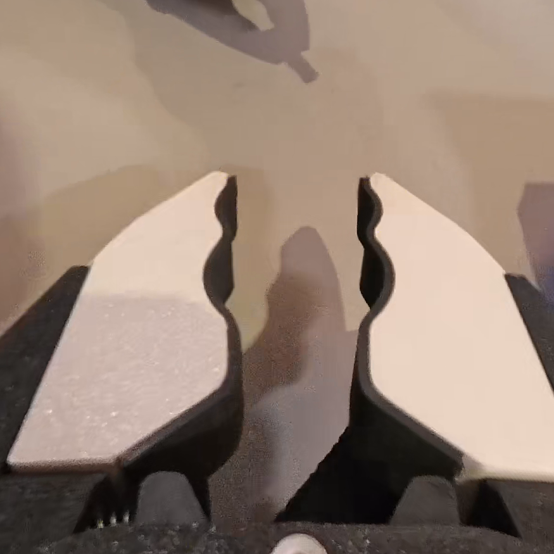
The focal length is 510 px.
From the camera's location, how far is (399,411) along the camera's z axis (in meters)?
0.07

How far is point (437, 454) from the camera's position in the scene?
0.07 meters

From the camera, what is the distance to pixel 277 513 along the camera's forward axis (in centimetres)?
16.3

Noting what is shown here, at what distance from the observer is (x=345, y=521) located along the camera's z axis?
16.4 cm

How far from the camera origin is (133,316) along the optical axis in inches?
3.37

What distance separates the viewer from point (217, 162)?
7.78 inches

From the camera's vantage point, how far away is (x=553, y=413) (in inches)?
2.79

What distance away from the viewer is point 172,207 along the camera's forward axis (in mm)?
110

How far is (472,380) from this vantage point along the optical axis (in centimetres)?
7.5
